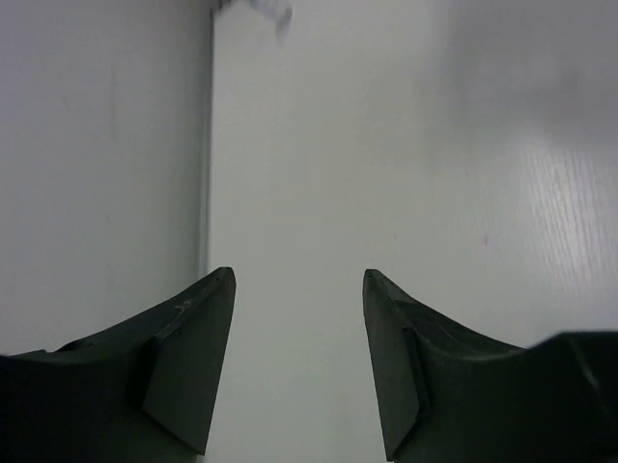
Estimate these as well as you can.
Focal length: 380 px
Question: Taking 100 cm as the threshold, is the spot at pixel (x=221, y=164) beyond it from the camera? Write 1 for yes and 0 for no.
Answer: 0

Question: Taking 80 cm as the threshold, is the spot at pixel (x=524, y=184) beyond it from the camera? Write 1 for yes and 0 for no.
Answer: 0

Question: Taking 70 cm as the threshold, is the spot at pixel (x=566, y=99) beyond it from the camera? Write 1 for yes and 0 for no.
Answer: 0

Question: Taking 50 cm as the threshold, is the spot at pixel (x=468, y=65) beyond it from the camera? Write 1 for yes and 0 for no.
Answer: 0

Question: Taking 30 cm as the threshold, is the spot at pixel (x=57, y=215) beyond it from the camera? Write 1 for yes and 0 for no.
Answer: 1

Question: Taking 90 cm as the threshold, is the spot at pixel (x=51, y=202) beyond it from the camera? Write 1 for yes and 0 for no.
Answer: 0

